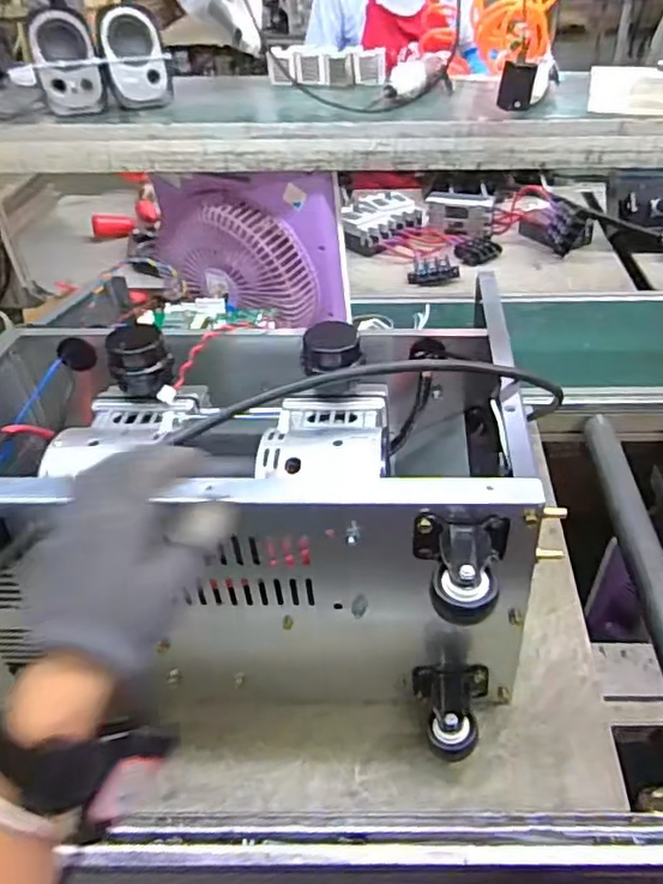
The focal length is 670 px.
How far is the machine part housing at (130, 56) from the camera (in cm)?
88.5
